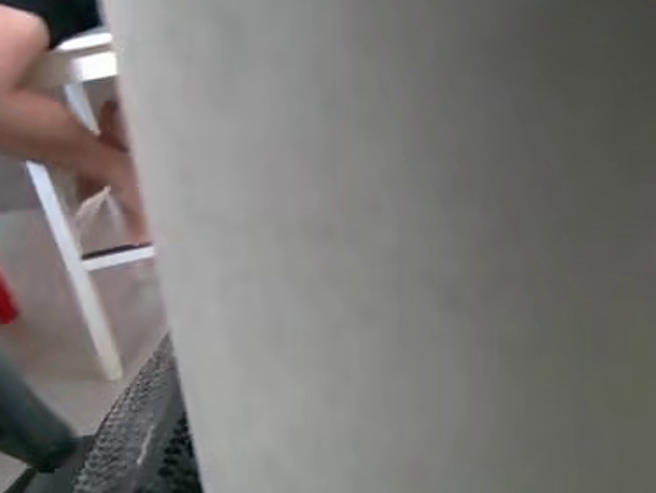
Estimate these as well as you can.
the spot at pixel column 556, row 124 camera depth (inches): 1.7
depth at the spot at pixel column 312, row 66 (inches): 1.8
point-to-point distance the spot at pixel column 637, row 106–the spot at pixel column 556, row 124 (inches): 0.2
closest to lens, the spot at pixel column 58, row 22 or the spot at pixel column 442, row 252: spot at pixel column 442, row 252
